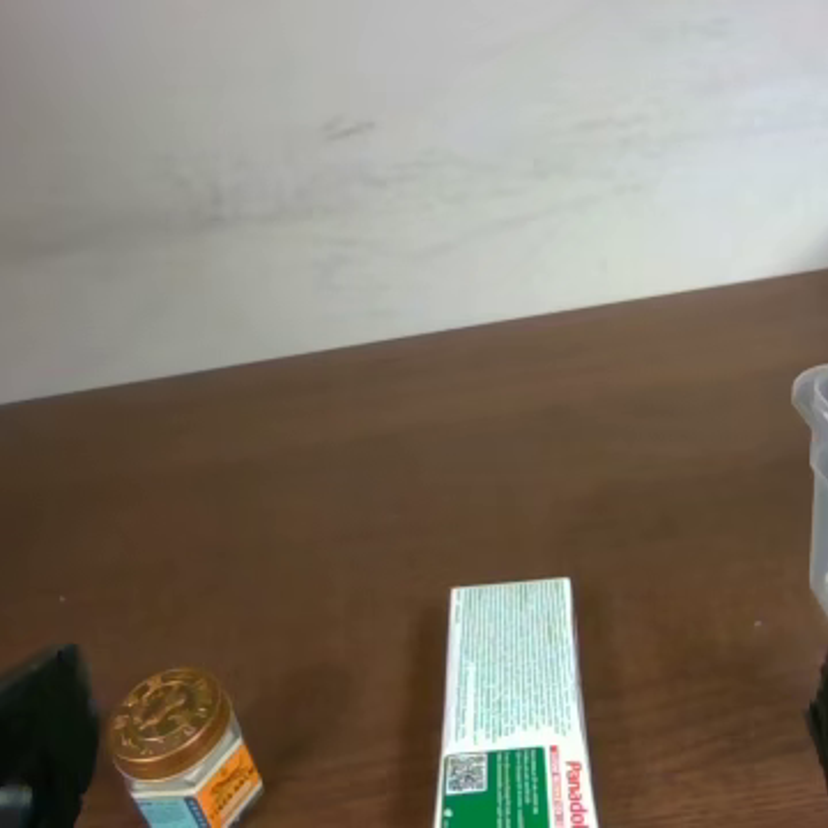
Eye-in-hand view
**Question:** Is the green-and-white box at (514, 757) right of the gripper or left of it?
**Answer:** right

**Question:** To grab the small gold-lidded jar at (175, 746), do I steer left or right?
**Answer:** left

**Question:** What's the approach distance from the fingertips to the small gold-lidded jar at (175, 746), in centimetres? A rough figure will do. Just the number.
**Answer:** 10

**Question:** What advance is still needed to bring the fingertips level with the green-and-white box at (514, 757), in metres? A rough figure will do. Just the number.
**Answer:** 0.10

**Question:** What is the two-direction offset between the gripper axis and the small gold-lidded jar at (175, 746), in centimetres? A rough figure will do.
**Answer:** left by 9 and down by 13

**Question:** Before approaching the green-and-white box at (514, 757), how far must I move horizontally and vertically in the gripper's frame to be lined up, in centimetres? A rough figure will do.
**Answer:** right by 2 and down by 13

